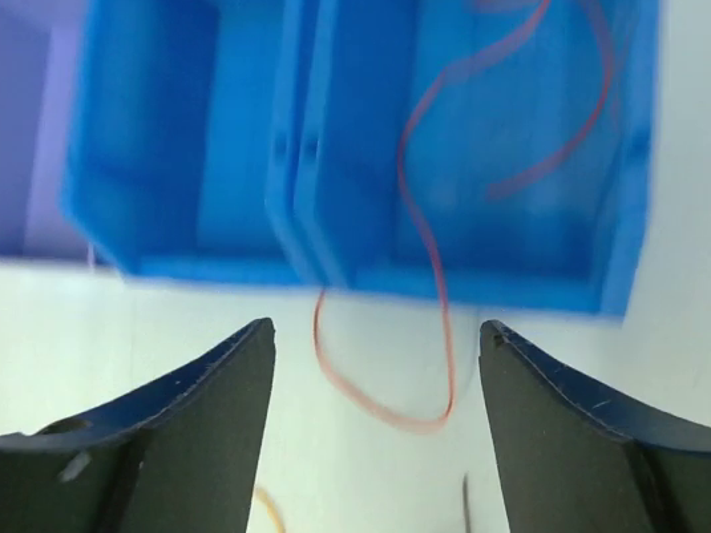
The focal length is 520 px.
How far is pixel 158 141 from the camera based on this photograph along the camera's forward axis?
363mm

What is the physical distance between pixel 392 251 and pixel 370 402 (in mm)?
99

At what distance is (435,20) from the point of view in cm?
34.5

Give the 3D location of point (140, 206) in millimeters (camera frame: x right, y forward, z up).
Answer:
(-142, 350, 40)

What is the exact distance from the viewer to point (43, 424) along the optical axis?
0.442 meters

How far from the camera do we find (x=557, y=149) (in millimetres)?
308

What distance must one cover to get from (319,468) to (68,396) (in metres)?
0.233

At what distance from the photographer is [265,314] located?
0.374 metres

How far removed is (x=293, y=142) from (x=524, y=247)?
151 mm

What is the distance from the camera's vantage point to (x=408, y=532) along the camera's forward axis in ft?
1.044

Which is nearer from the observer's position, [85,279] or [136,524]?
[136,524]

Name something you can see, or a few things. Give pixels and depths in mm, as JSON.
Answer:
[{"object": "table", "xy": [390, 356], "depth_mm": 335}]

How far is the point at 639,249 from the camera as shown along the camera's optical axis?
20.0 centimetres

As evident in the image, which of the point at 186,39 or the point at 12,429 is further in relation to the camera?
the point at 12,429

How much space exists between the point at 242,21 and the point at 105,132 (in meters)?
0.151

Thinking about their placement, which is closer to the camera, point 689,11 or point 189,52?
point 689,11

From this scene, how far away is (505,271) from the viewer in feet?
1.024

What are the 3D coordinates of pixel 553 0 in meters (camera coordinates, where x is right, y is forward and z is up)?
(0.124, 0.318, 0.166)
